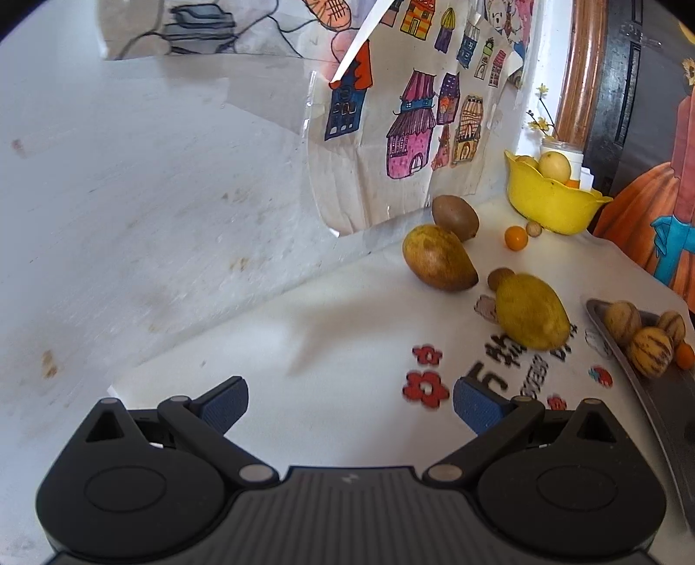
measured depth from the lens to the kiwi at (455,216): 359mm.
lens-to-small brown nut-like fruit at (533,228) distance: 444mm.
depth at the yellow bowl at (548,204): 441mm.
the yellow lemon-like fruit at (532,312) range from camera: 215mm.
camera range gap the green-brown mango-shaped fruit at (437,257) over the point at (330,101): 75mm.
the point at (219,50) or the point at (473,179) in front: The point at (219,50).
